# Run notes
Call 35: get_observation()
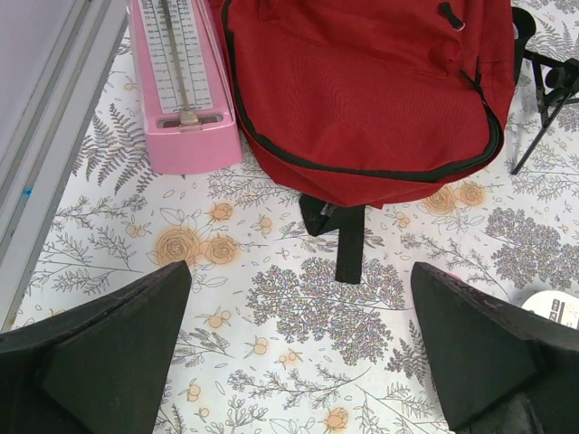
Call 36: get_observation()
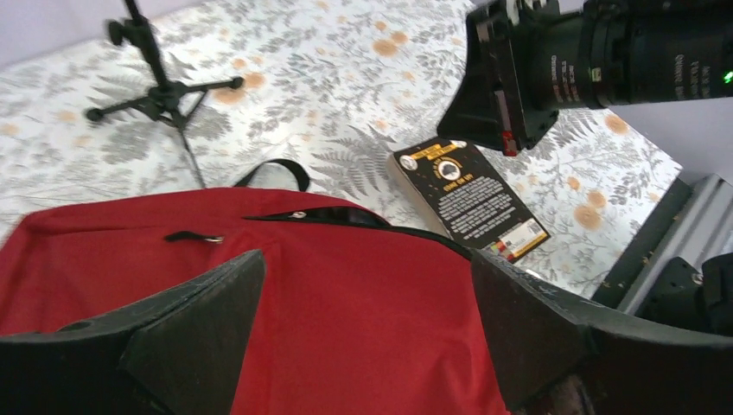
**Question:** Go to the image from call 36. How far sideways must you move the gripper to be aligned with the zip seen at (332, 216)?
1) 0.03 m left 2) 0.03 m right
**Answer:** 1

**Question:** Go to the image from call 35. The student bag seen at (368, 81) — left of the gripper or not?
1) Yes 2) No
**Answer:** 2

